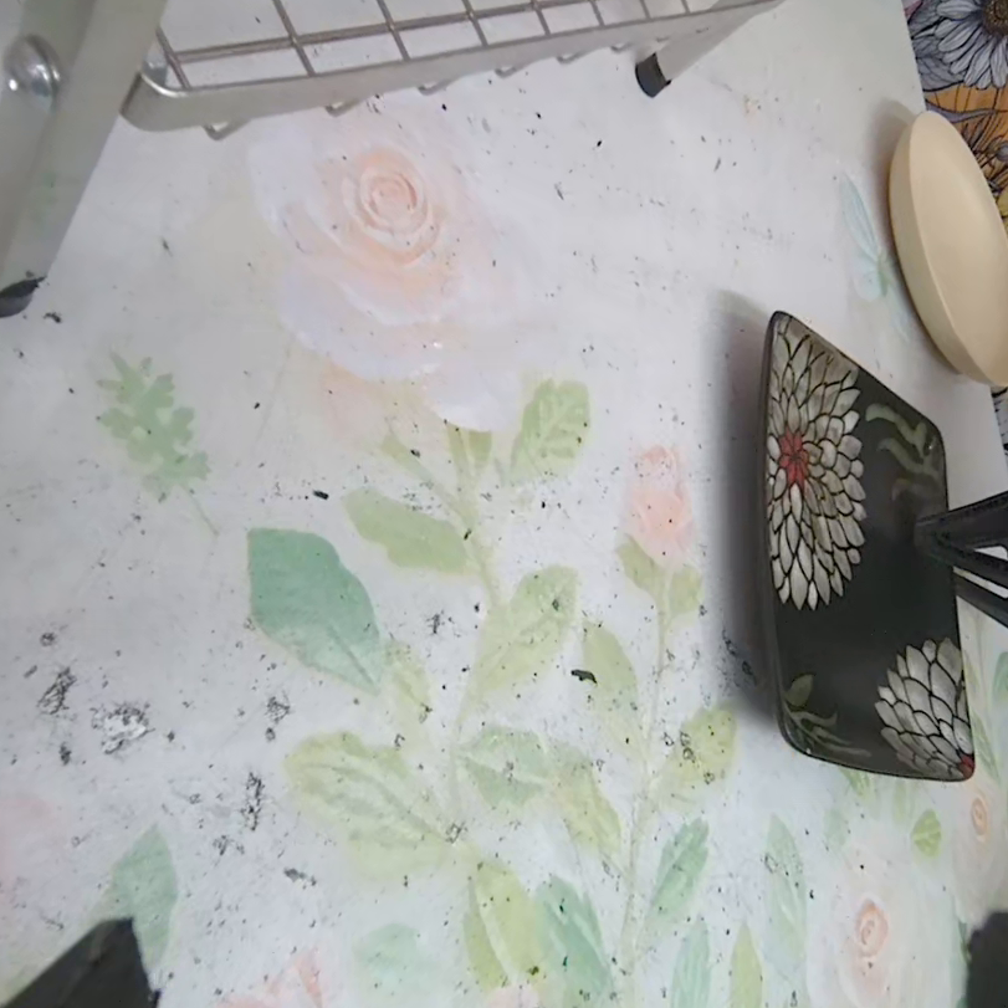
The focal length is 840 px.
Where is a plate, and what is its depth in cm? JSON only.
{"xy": [854, 461], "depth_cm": 43.1}
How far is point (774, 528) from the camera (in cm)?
37.0
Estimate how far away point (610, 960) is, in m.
0.282
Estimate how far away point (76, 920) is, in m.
0.180
